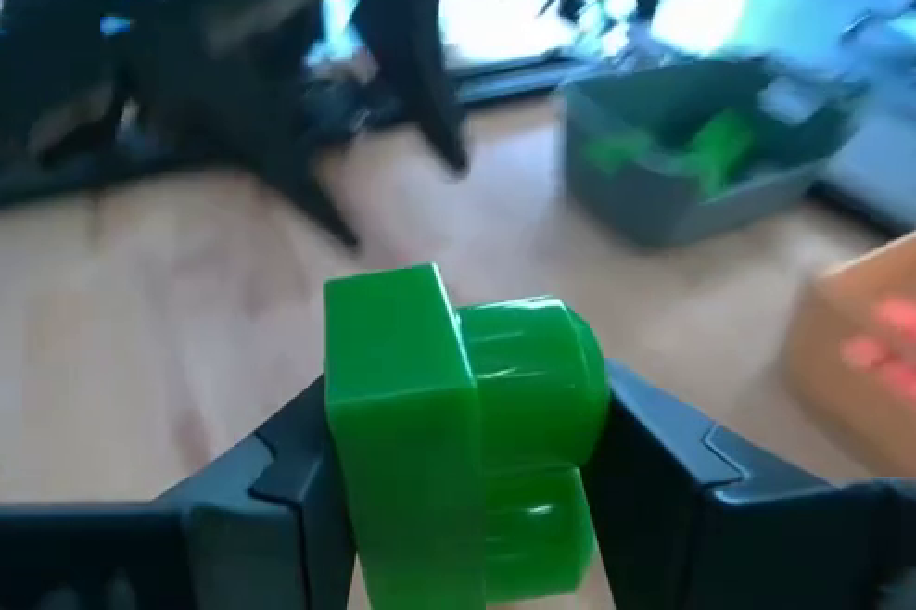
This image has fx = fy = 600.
1. 0.35 m wide hole, the teal bin at (703, 138) pass or not
Return a boolean.
true
2. Which of the teal bin at (703, 138) and the green block at (468, 395) is the camera farther from?
teal bin
